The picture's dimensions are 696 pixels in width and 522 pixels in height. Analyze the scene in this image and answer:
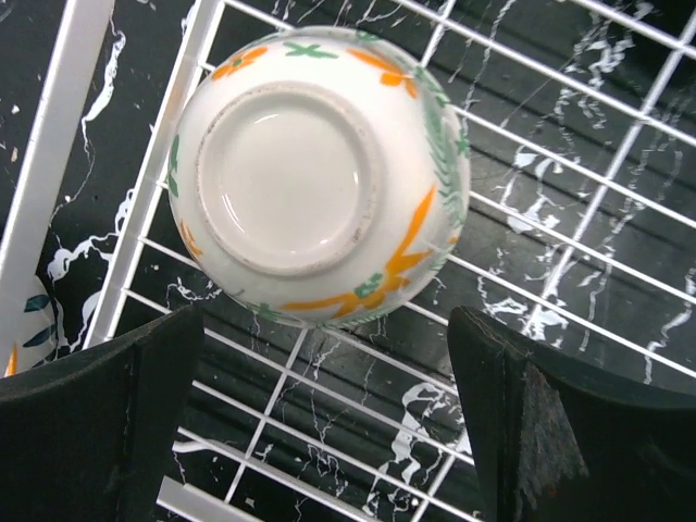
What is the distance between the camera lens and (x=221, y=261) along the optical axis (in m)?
0.135

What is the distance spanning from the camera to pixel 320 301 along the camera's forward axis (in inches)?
5.47

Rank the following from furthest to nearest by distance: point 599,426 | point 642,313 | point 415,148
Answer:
1. point 642,313
2. point 415,148
3. point 599,426

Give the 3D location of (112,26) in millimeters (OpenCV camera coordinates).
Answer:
(-120, -121, 215)

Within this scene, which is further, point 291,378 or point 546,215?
point 291,378

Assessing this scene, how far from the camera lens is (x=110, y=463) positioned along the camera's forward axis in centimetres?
8.8

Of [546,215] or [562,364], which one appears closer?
[562,364]

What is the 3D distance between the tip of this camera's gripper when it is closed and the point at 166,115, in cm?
10.1

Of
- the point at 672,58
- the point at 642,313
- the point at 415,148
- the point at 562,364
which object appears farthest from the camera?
the point at 642,313

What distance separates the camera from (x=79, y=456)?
0.253 ft

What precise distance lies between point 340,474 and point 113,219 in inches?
7.59

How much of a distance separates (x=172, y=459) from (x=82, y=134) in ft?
0.631

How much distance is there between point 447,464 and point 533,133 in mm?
183

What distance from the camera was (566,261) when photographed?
21.5 cm

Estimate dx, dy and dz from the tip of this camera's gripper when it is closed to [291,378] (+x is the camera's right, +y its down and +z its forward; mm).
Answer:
(-24, 47, 90)

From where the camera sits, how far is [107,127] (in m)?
0.224

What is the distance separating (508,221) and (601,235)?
47 mm

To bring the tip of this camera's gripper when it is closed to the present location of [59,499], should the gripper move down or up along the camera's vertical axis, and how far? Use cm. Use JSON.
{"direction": "down", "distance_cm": 2.4}

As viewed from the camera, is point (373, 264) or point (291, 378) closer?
point (373, 264)

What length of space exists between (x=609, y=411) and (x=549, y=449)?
0.022m

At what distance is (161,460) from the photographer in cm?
11.3

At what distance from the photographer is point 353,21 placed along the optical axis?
0.204 meters

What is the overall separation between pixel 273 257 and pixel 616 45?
0.622 feet

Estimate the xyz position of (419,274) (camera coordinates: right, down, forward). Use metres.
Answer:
(0.024, 0.003, 0.149)

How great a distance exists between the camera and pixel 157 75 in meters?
0.217

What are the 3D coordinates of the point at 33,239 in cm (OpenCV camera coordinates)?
(-9.7, -0.8, 13.0)

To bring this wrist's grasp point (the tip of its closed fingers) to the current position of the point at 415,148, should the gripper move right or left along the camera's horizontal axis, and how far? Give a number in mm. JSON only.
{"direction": "right", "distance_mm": 28}
